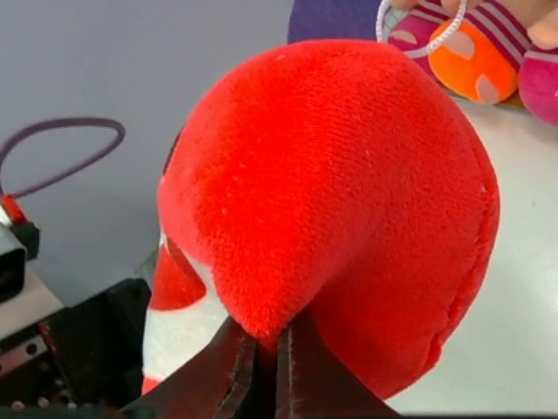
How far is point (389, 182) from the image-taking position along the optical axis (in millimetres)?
128

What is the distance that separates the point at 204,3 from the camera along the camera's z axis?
2.362 feet

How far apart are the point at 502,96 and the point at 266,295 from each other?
462 millimetres

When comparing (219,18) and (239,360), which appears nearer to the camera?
(239,360)

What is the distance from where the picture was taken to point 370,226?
0.417 ft

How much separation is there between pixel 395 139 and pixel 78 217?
0.766 m

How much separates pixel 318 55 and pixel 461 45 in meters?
0.399

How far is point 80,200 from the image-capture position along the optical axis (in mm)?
813

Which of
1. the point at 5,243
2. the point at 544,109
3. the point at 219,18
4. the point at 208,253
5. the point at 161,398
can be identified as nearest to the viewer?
the point at 161,398

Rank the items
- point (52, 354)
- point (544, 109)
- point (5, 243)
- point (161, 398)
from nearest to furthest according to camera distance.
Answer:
point (161, 398) → point (5, 243) → point (52, 354) → point (544, 109)

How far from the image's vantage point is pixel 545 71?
1.384 ft

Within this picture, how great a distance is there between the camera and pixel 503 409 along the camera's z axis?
41.6 cm

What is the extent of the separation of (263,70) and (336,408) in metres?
0.085

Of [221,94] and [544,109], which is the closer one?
[221,94]

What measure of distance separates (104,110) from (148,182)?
125mm

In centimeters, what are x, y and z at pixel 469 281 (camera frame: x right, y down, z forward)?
(4.7, 1.8, 14.0)

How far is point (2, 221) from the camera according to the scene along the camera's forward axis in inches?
11.79

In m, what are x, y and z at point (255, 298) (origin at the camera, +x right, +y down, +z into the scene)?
(-0.005, 0.018, 0.116)

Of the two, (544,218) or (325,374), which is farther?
(544,218)

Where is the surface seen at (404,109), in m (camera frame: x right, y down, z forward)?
(0.028, -0.023, 0.130)

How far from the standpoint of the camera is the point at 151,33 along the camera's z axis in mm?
719

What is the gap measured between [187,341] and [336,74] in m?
0.085

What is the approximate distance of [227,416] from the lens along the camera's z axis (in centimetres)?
7.2
